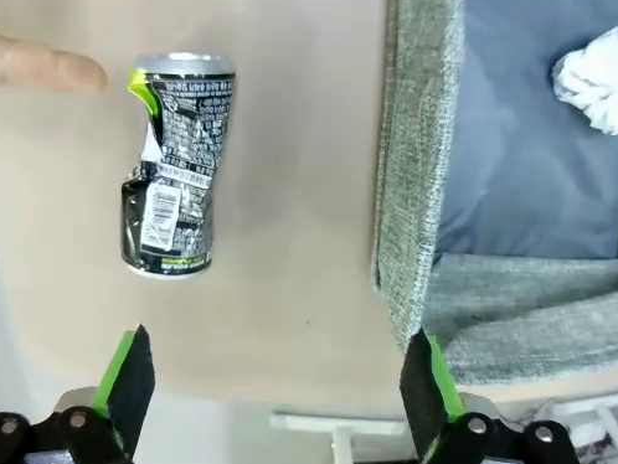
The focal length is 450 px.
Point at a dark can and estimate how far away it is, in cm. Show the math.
Location: (174, 161)
Edges: (164, 277), (184, 52)
Span in the image = √((184 − 164)² + (277 − 52)²) = 226 px
Actual span ≈ 11.2 cm
Depth = focal length × actual span ÷ span in the image = 450 × 11.2 ÷ 226 = 22.3 cm
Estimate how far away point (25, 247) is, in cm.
29.0
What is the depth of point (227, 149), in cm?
25.1
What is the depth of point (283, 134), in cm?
24.6
